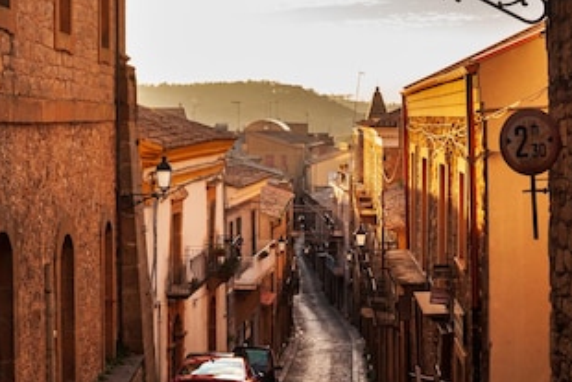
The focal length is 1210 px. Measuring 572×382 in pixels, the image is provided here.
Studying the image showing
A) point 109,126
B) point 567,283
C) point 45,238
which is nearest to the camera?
point 567,283

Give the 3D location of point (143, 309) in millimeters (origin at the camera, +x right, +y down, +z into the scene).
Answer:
(-2172, 1792, 18434)

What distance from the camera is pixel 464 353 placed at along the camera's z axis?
1730 centimetres

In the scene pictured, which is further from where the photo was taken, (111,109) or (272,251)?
(272,251)

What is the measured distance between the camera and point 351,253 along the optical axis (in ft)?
168

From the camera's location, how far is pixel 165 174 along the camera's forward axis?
17664mm

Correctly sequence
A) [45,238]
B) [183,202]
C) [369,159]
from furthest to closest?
[369,159] > [183,202] > [45,238]

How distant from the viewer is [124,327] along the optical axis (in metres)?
18.4

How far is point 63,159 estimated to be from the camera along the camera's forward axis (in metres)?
14.2

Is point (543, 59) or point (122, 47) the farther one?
point (122, 47)

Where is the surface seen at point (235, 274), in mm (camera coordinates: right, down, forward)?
(-1391, 2273, 33228)

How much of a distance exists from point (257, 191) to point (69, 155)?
24.7 meters

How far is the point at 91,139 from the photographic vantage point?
16.1 m

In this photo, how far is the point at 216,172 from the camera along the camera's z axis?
2924 centimetres

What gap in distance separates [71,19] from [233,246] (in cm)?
1652

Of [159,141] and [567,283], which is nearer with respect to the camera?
[567,283]

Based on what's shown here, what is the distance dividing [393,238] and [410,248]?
4016mm

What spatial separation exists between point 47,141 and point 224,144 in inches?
590

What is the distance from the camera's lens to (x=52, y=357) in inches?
530

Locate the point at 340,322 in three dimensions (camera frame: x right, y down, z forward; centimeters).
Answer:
(260, 624, 5785)

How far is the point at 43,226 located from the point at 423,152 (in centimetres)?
1116

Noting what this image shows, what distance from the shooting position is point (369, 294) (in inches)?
1513

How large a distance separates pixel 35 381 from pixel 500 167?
6377mm
